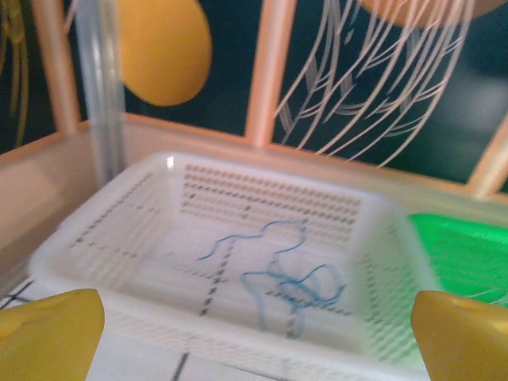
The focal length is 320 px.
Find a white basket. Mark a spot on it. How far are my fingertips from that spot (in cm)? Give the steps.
Where the fingertips would meet: at (257, 306), depth ~ 9.4 cm
White basket: at (104, 239), depth ~ 33.7 cm
Ahead = object depth - fingertip depth = 33.7 - 9.4 = 24.3 cm
Right of the fingertips ~ -16.1 cm
Down from the fingertips ~ 1.7 cm
Total distance = sqrt(ahead**2 + right**2 + down**2) = sqrt(24.3**2 + (-16.1)**2 + 1.7**2) = 29.2 cm
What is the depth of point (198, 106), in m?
0.51
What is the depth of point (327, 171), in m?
0.51
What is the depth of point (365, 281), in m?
0.40
